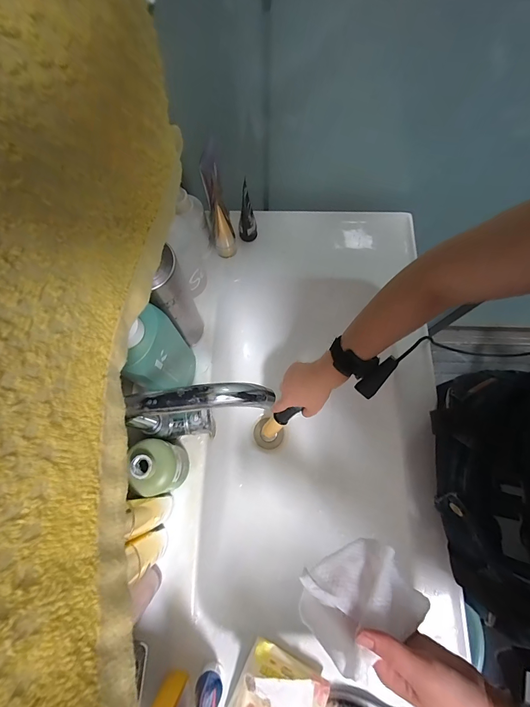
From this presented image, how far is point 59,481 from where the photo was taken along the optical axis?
0.106m

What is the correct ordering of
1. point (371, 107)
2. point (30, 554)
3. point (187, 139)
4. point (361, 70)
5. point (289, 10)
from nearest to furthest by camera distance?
point (30, 554), point (289, 10), point (361, 70), point (371, 107), point (187, 139)

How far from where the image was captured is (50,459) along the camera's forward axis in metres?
0.105

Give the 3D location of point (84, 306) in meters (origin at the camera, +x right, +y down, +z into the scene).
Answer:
(-0.070, -0.018, 0.124)

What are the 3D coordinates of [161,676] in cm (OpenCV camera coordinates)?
(-12.9, 40.4, 39.9)

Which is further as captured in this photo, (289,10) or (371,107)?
(371,107)

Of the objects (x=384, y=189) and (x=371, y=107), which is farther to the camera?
(x=384, y=189)

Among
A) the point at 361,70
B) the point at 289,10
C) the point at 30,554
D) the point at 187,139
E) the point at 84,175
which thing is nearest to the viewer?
the point at 30,554

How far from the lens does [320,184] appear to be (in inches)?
25.49

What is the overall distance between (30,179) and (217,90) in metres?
0.563

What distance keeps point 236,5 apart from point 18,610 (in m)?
0.590

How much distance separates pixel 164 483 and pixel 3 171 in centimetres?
37.8

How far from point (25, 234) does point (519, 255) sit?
0.319 m

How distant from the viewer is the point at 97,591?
0.106 meters

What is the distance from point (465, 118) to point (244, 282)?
0.421 m

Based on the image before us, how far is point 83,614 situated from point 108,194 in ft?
0.481

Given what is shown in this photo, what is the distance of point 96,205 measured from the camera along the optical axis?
0.398 feet

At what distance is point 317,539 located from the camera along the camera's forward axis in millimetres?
553

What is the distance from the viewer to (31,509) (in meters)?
0.096

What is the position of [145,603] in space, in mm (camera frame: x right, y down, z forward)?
(-142, 297, 381)

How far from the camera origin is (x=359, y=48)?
39.8cm

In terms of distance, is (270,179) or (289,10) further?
(270,179)

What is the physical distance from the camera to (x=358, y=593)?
0.301m
